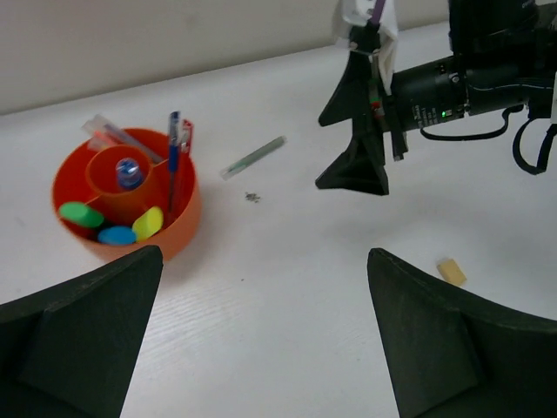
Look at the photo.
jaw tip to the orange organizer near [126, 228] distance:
0.212 m
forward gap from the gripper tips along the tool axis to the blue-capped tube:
0.145 m
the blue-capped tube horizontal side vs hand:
left
